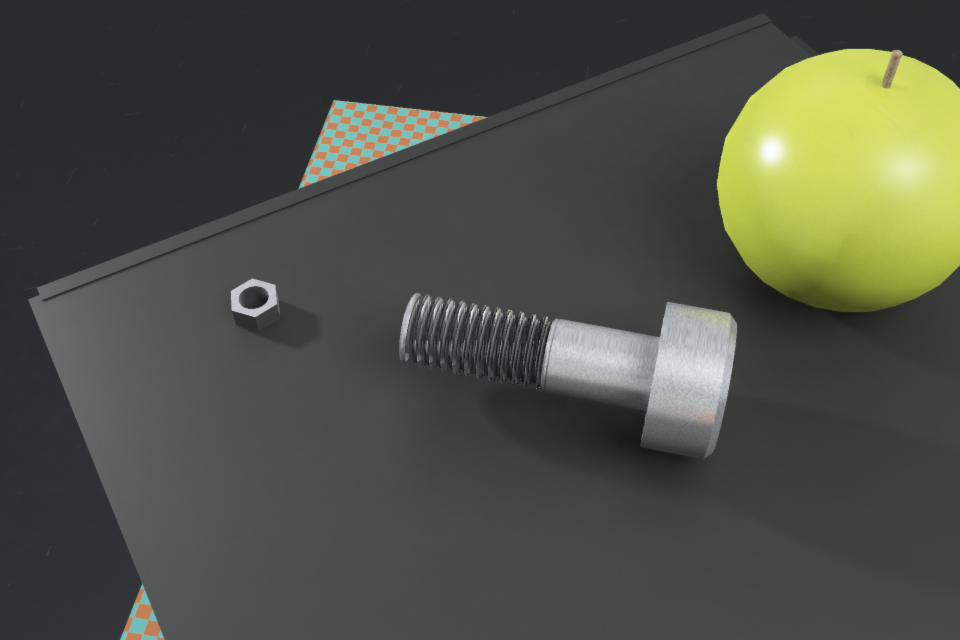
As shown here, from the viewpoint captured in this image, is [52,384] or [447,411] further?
[52,384]

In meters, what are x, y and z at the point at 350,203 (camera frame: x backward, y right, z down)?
(-0.352, -0.041, -0.037)

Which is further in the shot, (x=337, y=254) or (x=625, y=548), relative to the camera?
(x=337, y=254)

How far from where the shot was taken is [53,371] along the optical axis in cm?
147.3

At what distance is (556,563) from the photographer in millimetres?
273

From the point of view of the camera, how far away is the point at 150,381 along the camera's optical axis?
0.31m

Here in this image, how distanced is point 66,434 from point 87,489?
0.302 ft

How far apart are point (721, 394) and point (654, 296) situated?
6.7cm

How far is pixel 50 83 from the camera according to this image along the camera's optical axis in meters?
1.85

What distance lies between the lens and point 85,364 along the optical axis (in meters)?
0.31

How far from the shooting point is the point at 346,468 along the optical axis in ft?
0.95

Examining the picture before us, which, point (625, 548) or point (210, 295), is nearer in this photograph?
point (625, 548)

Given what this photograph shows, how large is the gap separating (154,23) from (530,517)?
186.2 centimetres

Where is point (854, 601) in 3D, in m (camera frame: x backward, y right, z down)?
(-0.266, 0.090, 0.068)

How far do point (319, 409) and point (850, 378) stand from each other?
147 millimetres

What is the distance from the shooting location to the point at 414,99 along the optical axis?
5.967 feet

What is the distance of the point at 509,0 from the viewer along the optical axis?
1.99m
